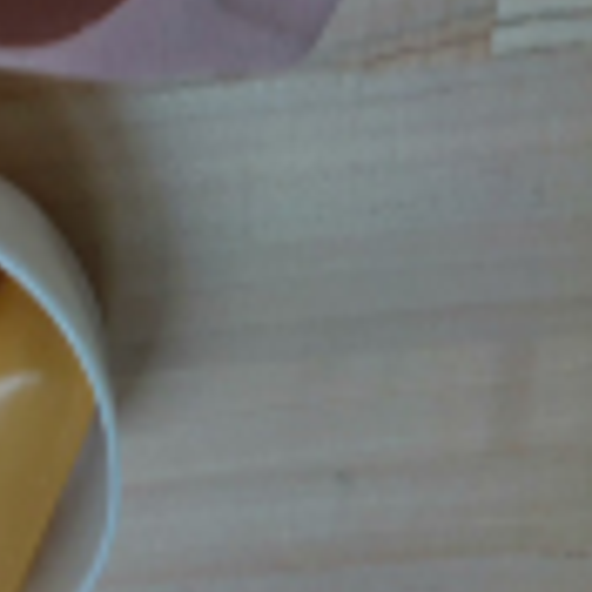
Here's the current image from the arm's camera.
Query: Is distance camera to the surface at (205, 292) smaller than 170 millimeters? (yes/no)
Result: no
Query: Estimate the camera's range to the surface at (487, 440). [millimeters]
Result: That's 297 millimeters.
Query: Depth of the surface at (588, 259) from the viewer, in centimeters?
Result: Its depth is about 26.9 centimeters.
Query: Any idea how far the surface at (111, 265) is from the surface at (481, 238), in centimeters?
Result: It's about 11.6 centimeters.
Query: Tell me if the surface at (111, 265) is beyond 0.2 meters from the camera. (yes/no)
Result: yes
